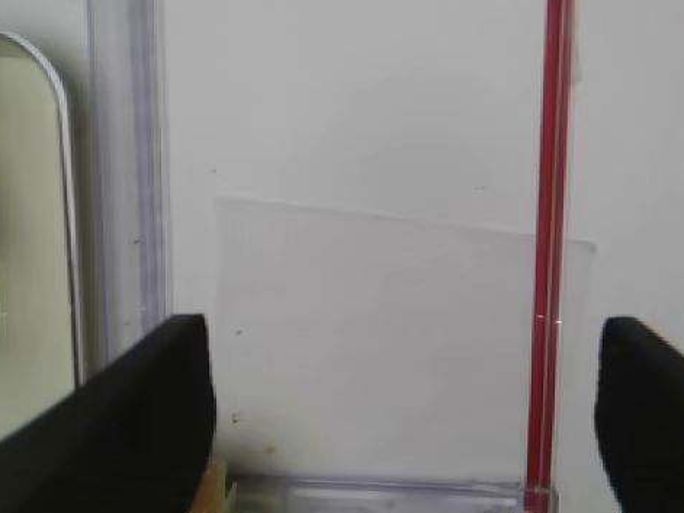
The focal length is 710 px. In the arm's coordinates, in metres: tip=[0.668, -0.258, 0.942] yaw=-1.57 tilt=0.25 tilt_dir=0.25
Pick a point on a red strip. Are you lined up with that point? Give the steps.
Red strip: pixel (555, 214)
Where the gripper would land: (429, 198)
Offset right in the picture ≈ 0.052 m
Offset up in the picture ≈ -0.006 m
Picture right, in the arm's axes = (cos(yaw), sin(yaw)) = (cos(-1.57), sin(-1.57)) = (0.001, -1.000)
Picture up, in the arm's axes = (-sin(yaw), cos(yaw)) = (1.000, 0.001)
Move = offset right * picture right + offset up * picture up = 0.052 * (0.001, -1.000) + (-0.006) * (1.000, 0.001) = (-0.006, -0.052) m
New position = tip + move = (0.668, -0.258) + (-0.006, -0.052) = (0.662, -0.310) m
Length of the move = sqrt((-0.006)^2 + (-0.052)^2) = 0.052 m
Lined up (within 0.02 m)? 0.052 >= 0.02, so no
